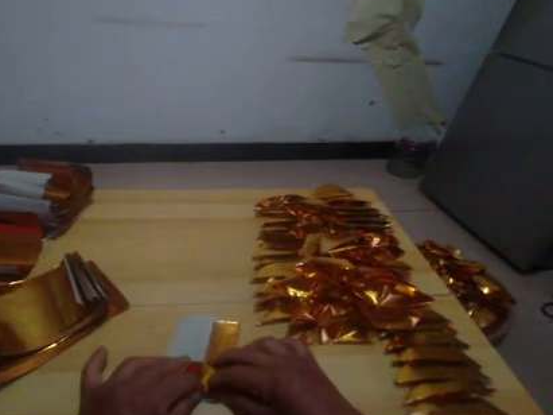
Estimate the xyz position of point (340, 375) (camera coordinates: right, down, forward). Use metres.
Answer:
(0.063, 0.224, 0.461)

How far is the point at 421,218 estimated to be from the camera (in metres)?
1.614

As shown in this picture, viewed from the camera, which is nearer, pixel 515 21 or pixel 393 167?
pixel 515 21

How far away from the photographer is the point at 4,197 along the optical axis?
0.539 m

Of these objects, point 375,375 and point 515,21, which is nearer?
point 375,375

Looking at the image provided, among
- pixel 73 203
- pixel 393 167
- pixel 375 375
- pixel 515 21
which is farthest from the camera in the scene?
pixel 393 167

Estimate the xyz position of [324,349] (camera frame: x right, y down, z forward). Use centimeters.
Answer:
(5.0, 20.1, 48.5)

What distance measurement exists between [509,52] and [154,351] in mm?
1347

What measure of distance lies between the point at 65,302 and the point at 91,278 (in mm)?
42

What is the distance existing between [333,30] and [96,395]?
1.573m

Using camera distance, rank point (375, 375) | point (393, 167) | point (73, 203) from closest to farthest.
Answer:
point (375, 375) → point (73, 203) → point (393, 167)

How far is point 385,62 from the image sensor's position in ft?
5.344

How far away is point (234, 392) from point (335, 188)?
0.469 m

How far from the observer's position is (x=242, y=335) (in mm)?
481

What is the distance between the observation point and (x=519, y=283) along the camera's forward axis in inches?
56.36

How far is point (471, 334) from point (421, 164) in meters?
1.456

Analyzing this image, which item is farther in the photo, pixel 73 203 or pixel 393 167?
pixel 393 167

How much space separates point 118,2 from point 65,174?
42.40 inches

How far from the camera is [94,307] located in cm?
45.8

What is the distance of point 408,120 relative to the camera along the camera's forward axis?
1899mm

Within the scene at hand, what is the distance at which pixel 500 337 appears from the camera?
113.2cm

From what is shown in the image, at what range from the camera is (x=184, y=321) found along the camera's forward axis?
0.489 m

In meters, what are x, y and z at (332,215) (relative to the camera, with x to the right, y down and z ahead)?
(0.085, 0.013, 0.671)
